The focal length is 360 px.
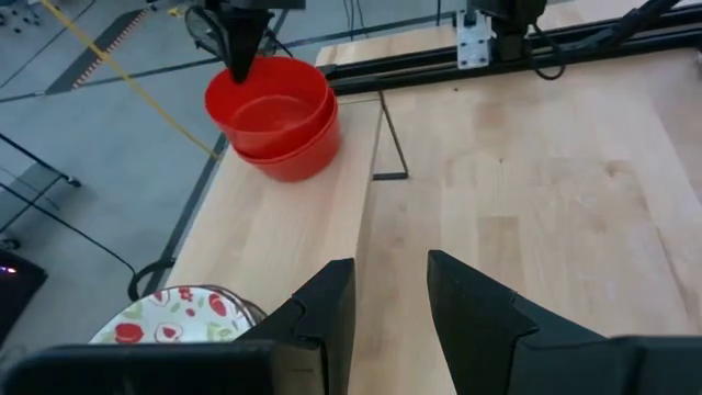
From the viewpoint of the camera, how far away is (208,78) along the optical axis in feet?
8.468

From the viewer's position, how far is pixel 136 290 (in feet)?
4.552

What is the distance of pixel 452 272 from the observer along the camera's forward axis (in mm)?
87

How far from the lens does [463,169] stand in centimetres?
50.6

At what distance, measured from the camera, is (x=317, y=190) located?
1.196 feet

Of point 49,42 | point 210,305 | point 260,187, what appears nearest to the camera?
point 210,305

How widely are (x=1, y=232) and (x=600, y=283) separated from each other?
9.559ft

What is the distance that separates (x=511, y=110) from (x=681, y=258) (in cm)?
28.4

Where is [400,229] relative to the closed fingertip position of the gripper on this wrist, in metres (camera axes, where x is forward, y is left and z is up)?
(0.372, -0.053, -0.020)

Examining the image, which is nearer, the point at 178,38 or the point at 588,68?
the point at 588,68

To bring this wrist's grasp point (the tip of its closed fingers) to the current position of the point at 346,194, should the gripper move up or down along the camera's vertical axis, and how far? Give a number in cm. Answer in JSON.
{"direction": "up", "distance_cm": 2.6}

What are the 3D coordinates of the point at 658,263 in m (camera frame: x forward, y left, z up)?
(0.368, -0.319, -0.066)

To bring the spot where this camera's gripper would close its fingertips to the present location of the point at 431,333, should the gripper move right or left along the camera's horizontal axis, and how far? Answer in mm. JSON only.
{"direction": "right", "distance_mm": 77}

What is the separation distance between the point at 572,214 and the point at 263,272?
36.2 centimetres

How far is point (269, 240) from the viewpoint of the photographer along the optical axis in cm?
34.7

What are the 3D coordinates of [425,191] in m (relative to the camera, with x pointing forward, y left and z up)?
(0.505, -0.101, 0.014)

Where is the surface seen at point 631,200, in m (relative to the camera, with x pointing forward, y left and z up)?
(0.413, -0.326, 0.001)

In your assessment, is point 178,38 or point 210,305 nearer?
point 210,305

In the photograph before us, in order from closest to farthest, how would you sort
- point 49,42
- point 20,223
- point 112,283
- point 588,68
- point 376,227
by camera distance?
point 376,227, point 588,68, point 112,283, point 20,223, point 49,42

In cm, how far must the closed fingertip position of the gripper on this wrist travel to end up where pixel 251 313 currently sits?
13.8

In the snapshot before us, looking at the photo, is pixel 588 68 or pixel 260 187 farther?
pixel 588 68

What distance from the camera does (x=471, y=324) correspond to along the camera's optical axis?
73 millimetres

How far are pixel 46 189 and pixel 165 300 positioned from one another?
269.5 centimetres

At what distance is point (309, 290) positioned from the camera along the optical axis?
7.9 centimetres

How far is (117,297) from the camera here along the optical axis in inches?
65.45

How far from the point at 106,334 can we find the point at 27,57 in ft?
17.517

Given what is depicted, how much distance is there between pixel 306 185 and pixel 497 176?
0.270 meters
